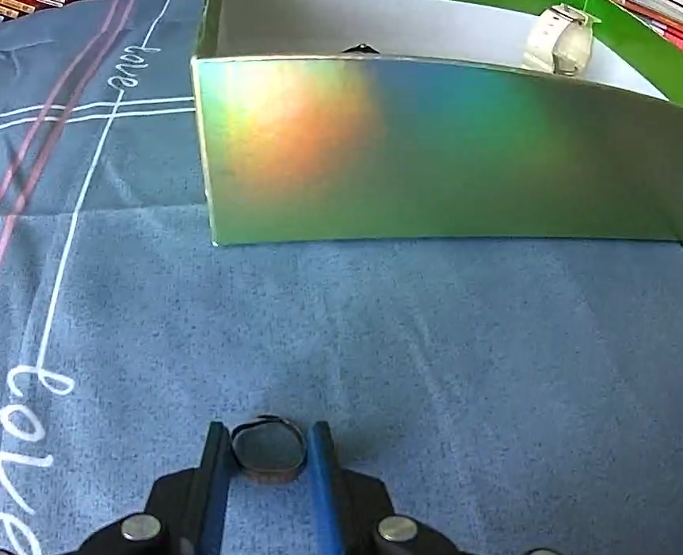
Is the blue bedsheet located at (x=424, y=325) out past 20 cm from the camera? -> Nope.
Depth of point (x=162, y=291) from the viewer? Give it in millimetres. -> 158 mm.
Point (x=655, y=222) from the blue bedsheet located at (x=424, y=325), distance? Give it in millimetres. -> 133 mm.
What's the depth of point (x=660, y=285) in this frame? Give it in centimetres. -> 18.8 cm.
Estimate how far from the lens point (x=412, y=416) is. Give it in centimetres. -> 13.8 cm.
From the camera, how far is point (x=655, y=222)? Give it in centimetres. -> 19.4 cm.
